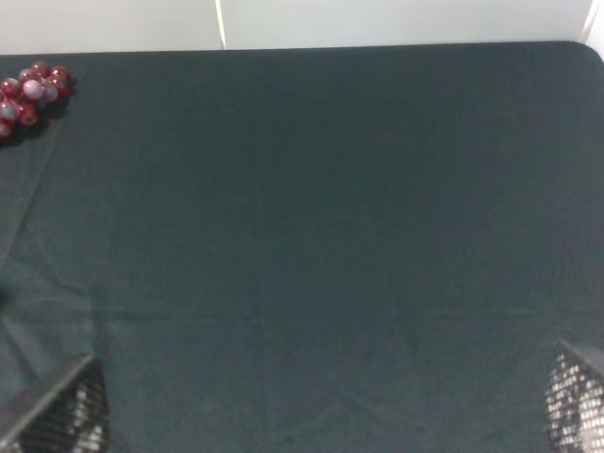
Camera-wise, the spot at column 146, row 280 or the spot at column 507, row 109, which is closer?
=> Pretty sure it's the spot at column 146, row 280.
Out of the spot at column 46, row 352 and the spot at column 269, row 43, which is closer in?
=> It's the spot at column 46, row 352.
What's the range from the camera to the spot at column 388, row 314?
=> Estimated at 430 millimetres.
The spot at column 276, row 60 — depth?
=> Close to 649 millimetres.
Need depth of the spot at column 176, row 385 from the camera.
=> About 391 millimetres from the camera.
